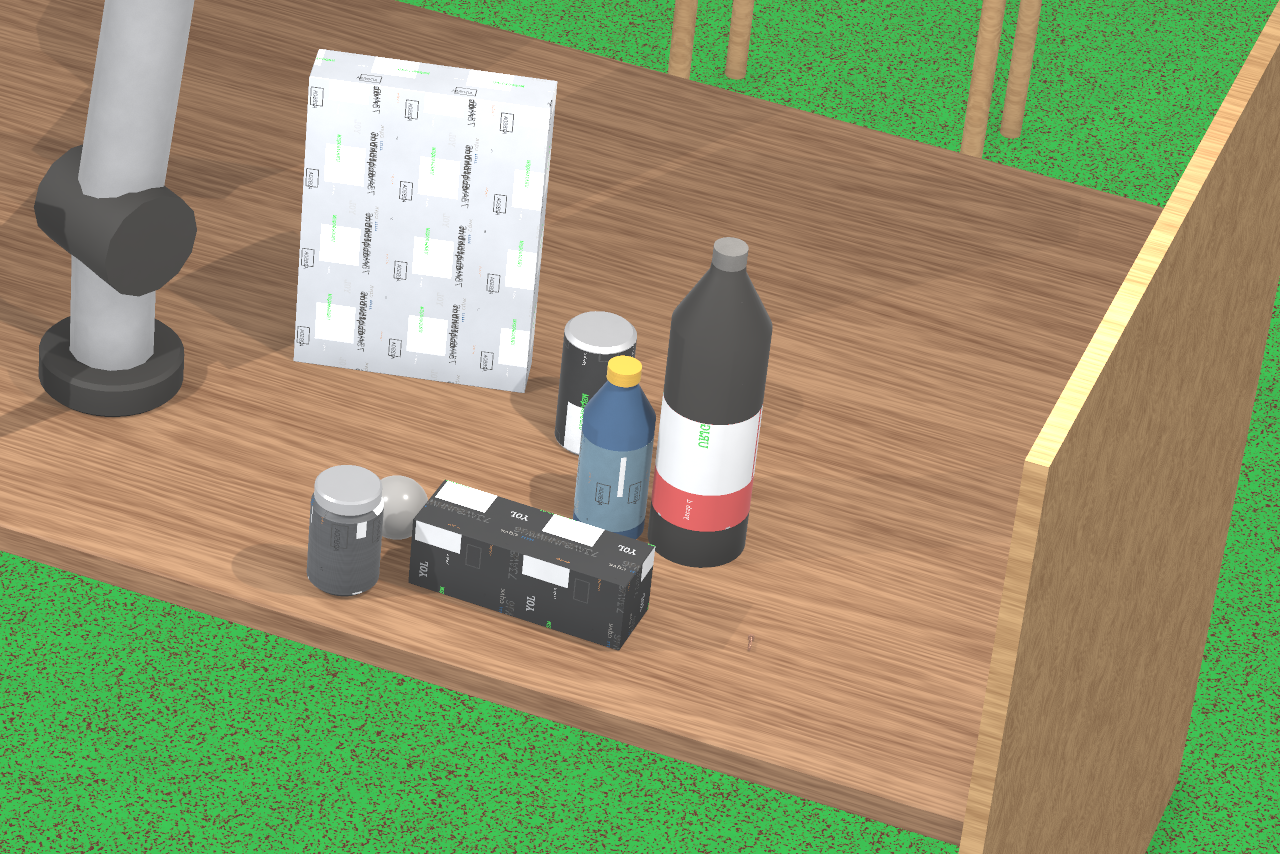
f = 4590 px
Guess how far the surface at (421, 580) is from the lens. Give it in cm. Roughly is fine. Number only.
401

Quick one: depth of the ball at (401, 505)? Give it in cm. Roughly is fine. Number only.
403

Does the gap between the lens and the bottle at (616, 453) exceed 600 centimeters? Answer yes or no.
No.

depth of the box at (422, 219)
Give it in cm. Roughly is fine. Number only.
417

what is distance of the surface at (735, 484) to the camera
Give it in cm. Roughly is fine. Number only.
403

How far away does the surface at (376, 137) sit from the point where this was shot? Give it in cm. Roughly is fine. Number only.
413

Depth of the surface at (492, 387) from the viewer? Give it in cm. Roughly is fine. Number only.
427

